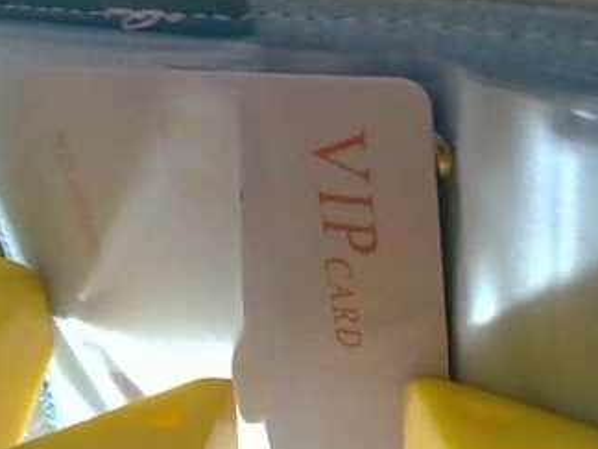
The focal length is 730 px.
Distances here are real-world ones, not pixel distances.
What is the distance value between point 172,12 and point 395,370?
0.05m

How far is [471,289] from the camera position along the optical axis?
3.19 inches

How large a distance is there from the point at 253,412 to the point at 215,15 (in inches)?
2.23

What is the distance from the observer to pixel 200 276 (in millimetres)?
97

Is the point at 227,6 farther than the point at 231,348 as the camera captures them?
No

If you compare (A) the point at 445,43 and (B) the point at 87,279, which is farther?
(B) the point at 87,279

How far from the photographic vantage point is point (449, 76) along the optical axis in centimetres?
6.9

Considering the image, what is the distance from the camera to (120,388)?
120 mm

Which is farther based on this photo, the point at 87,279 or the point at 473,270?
the point at 87,279

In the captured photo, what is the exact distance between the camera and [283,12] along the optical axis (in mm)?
76

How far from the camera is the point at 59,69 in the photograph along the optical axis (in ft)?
0.29

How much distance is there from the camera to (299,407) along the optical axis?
10.1 cm

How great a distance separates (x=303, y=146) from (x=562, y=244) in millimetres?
28

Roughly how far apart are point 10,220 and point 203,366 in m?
0.04

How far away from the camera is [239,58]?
7.8 centimetres

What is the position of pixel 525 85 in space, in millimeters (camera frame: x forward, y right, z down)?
(66, 21, -13)

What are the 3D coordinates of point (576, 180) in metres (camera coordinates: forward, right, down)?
(0.067, 0.026, -0.004)
